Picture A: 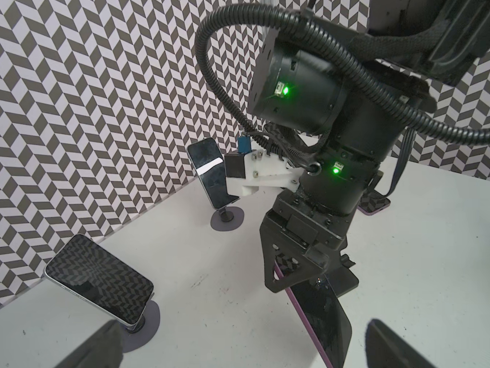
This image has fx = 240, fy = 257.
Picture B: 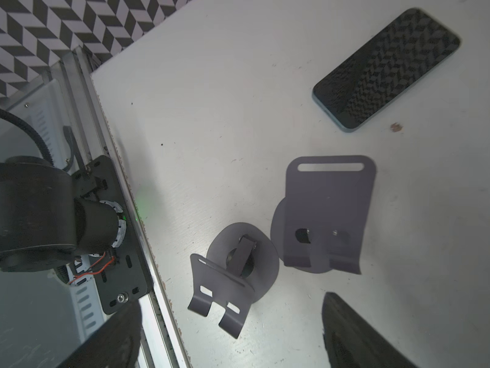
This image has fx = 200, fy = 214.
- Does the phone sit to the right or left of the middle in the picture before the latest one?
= left
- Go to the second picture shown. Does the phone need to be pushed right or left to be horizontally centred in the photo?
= left
